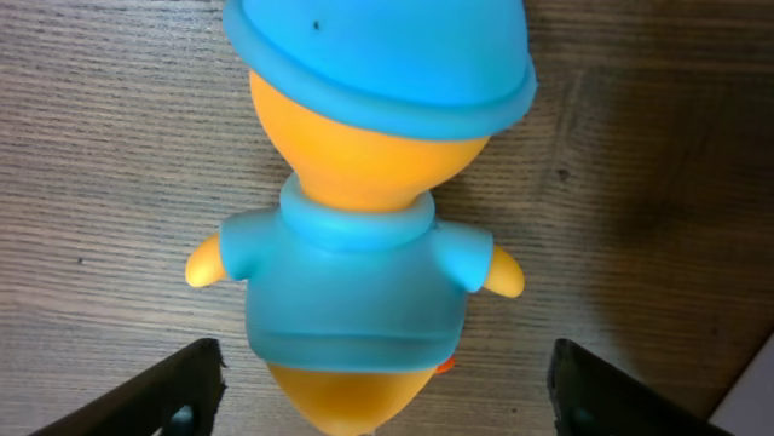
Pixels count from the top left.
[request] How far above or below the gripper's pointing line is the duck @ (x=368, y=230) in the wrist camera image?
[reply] Around 36 millimeters up, I think.
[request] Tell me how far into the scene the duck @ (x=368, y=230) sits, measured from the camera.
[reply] It's 77 millimeters away.
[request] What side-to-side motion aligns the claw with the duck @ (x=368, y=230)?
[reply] It comes to 3 millimeters to the left.
